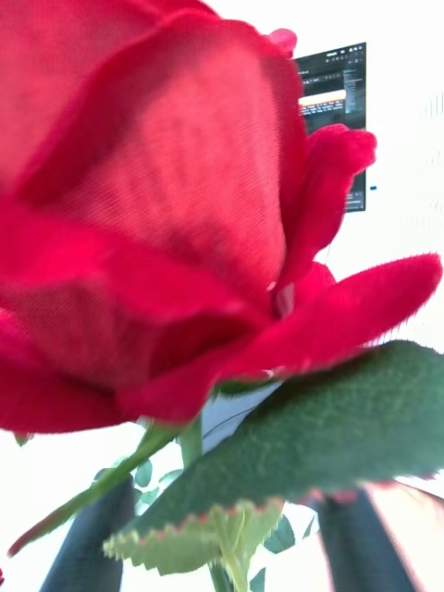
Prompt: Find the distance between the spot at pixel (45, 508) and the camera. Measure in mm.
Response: 545 mm.

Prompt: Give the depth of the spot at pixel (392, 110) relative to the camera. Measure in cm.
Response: 141.3 cm.

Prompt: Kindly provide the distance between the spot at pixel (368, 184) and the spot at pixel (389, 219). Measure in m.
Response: 0.184 m.

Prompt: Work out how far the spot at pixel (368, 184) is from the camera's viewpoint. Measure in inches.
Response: 62.3 in.

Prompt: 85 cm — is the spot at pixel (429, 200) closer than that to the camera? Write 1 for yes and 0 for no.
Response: 0

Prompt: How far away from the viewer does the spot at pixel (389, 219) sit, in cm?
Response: 160.7 cm.

